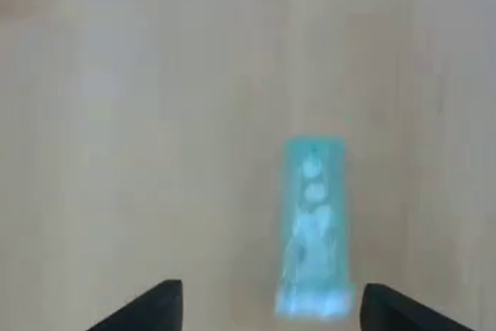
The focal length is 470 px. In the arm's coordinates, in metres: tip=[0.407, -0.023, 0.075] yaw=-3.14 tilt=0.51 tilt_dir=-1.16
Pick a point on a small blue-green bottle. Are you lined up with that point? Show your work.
Small blue-green bottle: pixel (313, 230)
Going straight down, the gripper lands at: (299, 294)
Gap right in the image ≈ 0.005 m
Gap up in the image ≈ 0.024 m
Image right, in the arm's axes = (cos(yaw), sin(yaw)) = (cos(-3.14), sin(-3.14)) = (-1.000, -0.002)
Image up, in the arm's axes = (-sin(yaw), cos(yaw)) = (0.002, -1.000)
Move = gap right · image right + gap up · image up = 0.005 · (-1.000, -0.002) + 0.024 · (0.002, -1.000) = (-0.005, -0.024) m
New position = tip + move = (0.407, -0.023) + (-0.005, -0.024) = (0.402, -0.047) m
Distance to move = √((-0.005)² + (-0.024)²) = 0.025 m
Lined up (within 0.02 m)? 0.025 ≥ 0.02, so no
